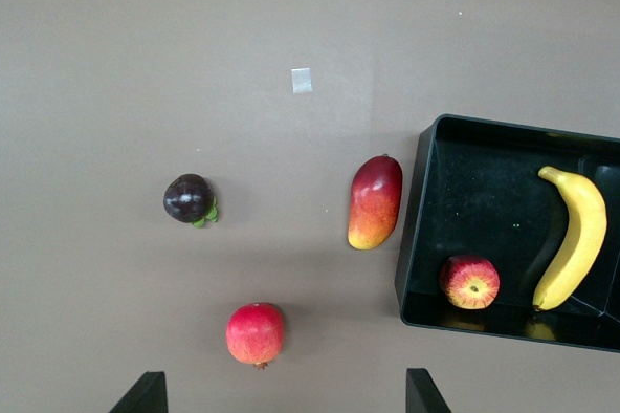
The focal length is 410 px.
| the pomegranate @ (x=256, y=334) horizontal side vs hand | left |
| gripper advance to level with the pomegranate @ (x=256, y=334) (cm) | 34 |
